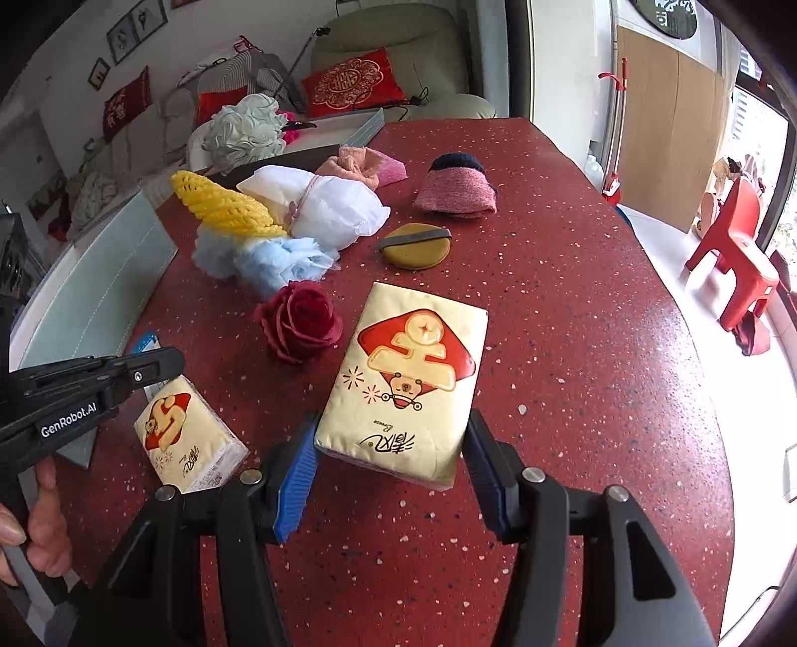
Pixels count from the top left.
Robot gripper fingers open to 1.5 inches: is the large cream tissue pack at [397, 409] narrow enough to fit between them? -> no
If a person carried the large cream tissue pack to the dark red fabric flower, would they be moving it farther from the camera or closer to the camera? -> farther
